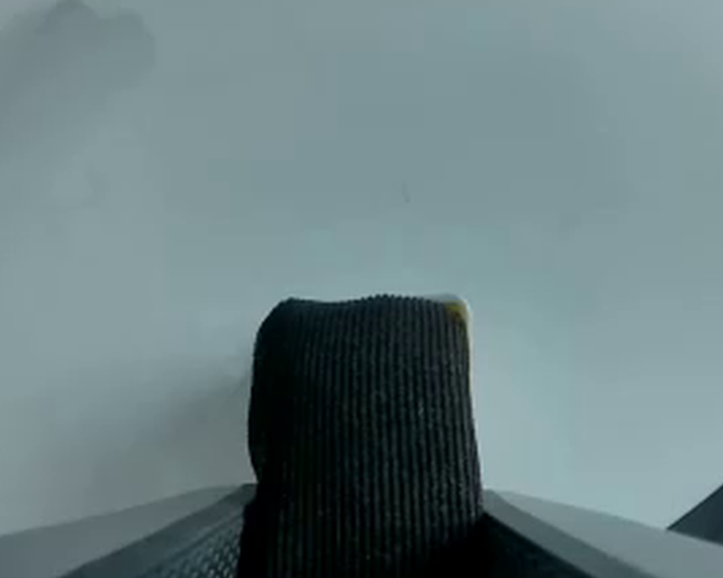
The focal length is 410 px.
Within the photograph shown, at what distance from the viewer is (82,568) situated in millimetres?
54

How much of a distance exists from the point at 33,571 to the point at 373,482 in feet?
0.223

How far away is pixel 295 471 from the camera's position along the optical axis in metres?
0.092

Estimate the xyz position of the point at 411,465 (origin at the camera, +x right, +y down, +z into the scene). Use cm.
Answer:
(1.1, 4.0, 8.6)

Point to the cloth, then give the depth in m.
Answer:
[368, 487], 0.085 m

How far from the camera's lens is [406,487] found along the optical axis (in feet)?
0.273

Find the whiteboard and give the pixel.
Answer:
[408,82]

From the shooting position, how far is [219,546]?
82 mm

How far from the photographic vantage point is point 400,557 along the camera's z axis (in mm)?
78

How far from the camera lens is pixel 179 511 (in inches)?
3.52

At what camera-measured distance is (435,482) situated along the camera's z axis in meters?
0.083

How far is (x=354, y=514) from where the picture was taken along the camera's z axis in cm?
8.2

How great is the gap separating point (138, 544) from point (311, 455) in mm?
43

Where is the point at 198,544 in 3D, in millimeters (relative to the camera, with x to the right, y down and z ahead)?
(-35, 54, 75)

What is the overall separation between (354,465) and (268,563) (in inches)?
1.26
